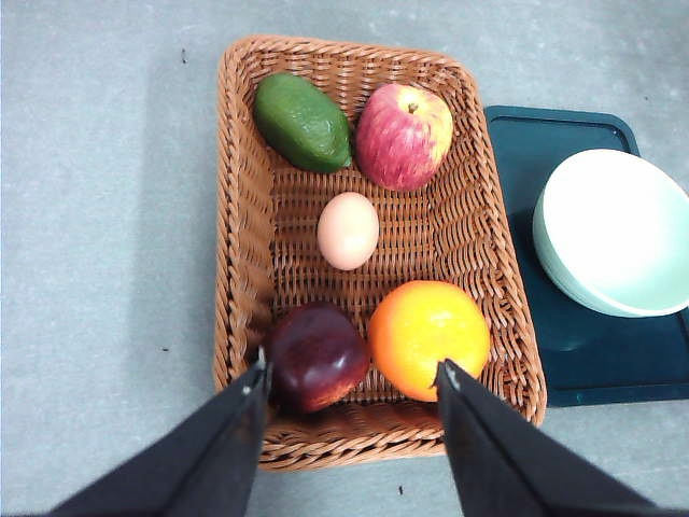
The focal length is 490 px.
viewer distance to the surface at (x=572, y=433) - 36.7 centimetres
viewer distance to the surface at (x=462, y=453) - 10.3 centimetres
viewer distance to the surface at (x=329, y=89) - 39.8 centimetres
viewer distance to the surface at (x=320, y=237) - 34.6 centimetres
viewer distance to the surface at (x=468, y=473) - 10.0 centimetres
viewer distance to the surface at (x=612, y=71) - 52.5 centimetres
